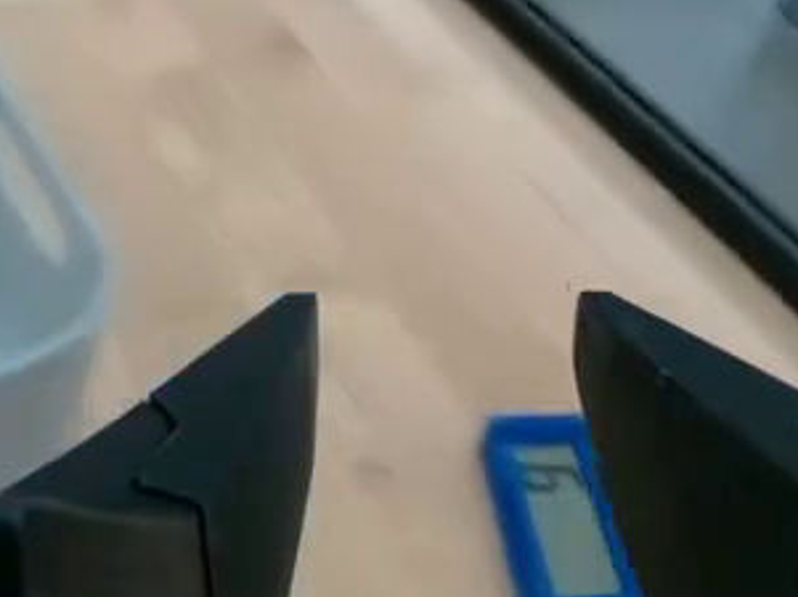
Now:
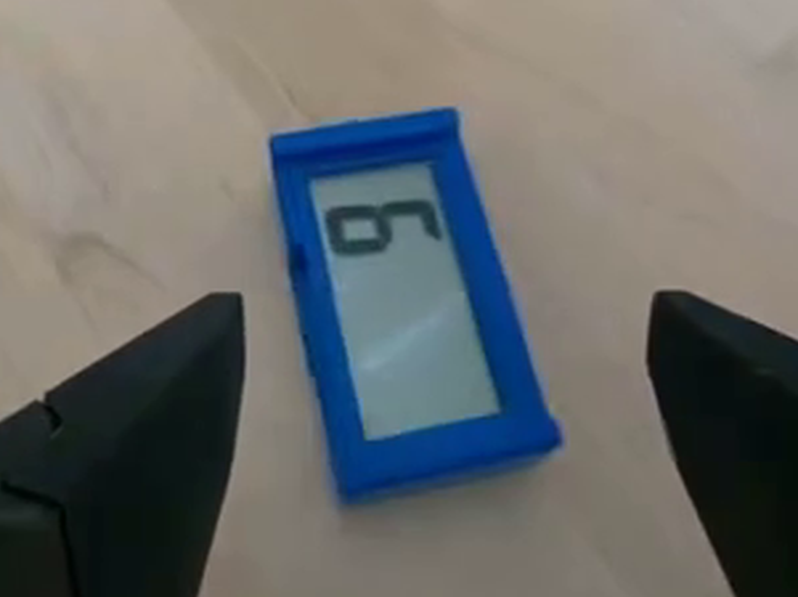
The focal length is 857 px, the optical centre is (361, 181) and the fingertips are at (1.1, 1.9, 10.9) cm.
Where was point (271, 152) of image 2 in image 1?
[488, 425]
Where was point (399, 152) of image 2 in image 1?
[555, 436]
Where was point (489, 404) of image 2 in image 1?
[615, 587]
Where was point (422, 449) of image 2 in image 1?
out of view
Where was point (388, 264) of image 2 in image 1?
[555, 499]
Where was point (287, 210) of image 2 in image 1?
[496, 461]
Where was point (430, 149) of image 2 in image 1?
[571, 437]
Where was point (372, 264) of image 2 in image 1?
[546, 498]
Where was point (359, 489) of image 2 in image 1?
out of view
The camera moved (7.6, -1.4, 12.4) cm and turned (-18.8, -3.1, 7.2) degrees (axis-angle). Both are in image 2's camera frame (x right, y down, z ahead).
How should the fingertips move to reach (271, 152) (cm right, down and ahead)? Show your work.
In image 1: (488, 425)
Lens distortion: small
With the camera's turn undone = (488, 425) rotated by (18.8, 3.1, -7.2) degrees = (542, 119)
Parallax in x = 542 − 271 = 271 px
Pixels from centre = 542 − 361 = 181 px
Depth = (focal length × move right − pixels from centre × move ahead) / parallax = (857 × 7.6 − 181 × 12.4) / 271 = (6513.2 − 2244.4) / 271 = 4268.8 / 271 = 15.8 cm
Right of the camera = (x − centre x) × depth / focal length = (271 − 361) × 15.8 / 857 = -1.7 cm
Down from the camera = (y − centre y) × depth / focal length = (152 − 181) × 15.8 / 857 = -0.5 cm
From the fingertips = (right, down, depth) − fingertips = (-1.7, -0.5, 15.8) − (1.1, 1.9, 10.9) = (-2.8, -2.4, 4.9) cm
Is that point where the fingertips would close? no
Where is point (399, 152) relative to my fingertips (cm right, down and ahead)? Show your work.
In image 1: (555, 436)
Lens distortion: small
With the camera's turn undone = (555, 436) rotated by (18.8, 3.1, -7.2) degrees = (609, 121)
Parallax in x = 609 − 399 = 210 px
Pixels from centre = 609 − 361 = 248 px
Depth = (focal length × move right − pixels from centre × move ahead) / parallax = (857 × 7.6 − 248 × 12.4) / 210 = (6513.2 − 3075.2) / 210 = 3438 / 210 = 16.4 cm
Right of the camera = (x − centre x) × depth / focal length = (399 − 361) × 16.4 / 857 = 0.7 cm
Down from the camera = (y − centre y) × depth / focal length = (152 − 181) × 16.4 / 857 = -0.6 cm
From the fingertips = (right, down, depth) − fingertips = (0.7, -0.6, 16.4) − (1.1, 1.9, 10.9) = (-0.4, -2.5, 5.5) cm
Is that point where the fingertips would close? no
